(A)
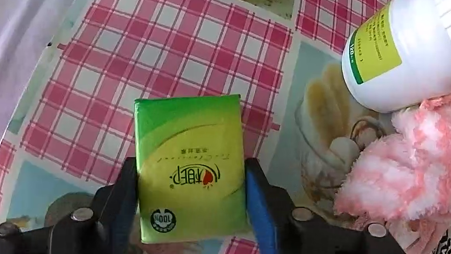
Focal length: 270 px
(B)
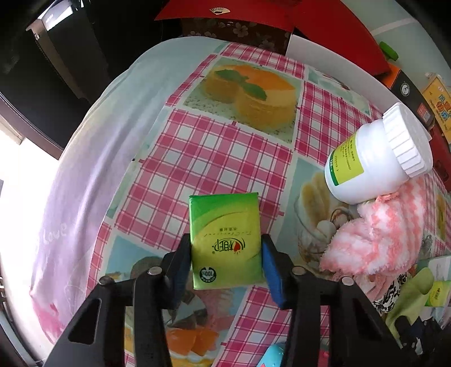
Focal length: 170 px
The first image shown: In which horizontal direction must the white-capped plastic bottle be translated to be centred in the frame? Left.
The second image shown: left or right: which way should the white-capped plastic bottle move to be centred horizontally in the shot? Left.
